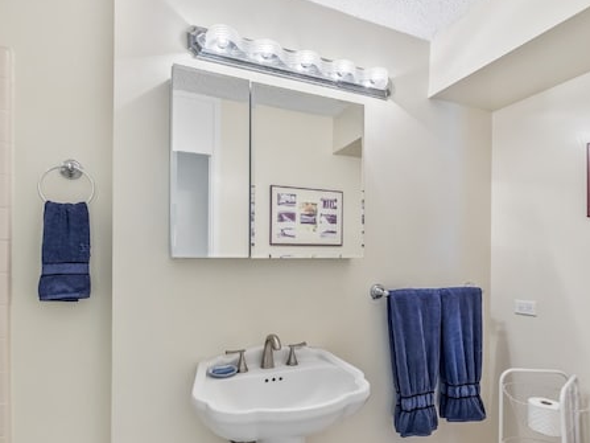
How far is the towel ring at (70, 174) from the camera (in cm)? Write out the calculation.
Edge pixels: (36, 185), (95, 185)
True span ≈ 22.1 cm
Span in the image = 95 − 36 = 59 px
Focal length ≈ 360 px
Depth = focal length × true span / span in the image = 360 × 22.1 / 59 = 134.8 cm
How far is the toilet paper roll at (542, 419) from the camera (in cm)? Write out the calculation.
Edge pixels: (544, 397), (544, 435)
True span ≈ 16.0 cm
Span in the image = 435 − 397 = 38 px
Depth = focal length × true span / span in the image = 360 × 16.0 / 38 = 151.6 cm
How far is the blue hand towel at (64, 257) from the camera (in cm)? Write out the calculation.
Edge pixels: (65, 202), (64, 301)
True span ≈ 34.7 cm
Span in the image = √((65 − 64)² + (301 − 202)²) = 99 px
Depth = focal length × true span / span in the image = 360 × 34.7 / 99 = 126.2 cm
